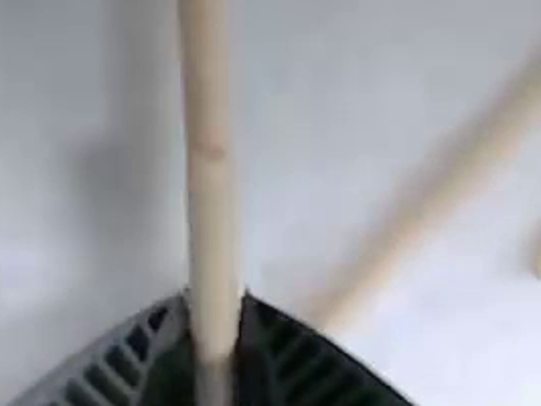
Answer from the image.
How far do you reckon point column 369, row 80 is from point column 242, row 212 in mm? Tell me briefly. 27 mm or so.
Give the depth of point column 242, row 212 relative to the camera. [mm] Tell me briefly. The depth is 135 mm.
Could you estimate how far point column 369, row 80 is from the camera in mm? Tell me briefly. Point column 369, row 80 sits about 129 mm away.
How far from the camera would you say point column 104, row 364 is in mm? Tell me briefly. Roughly 113 mm.
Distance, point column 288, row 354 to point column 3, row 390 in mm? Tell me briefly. Somewhere around 48 mm.
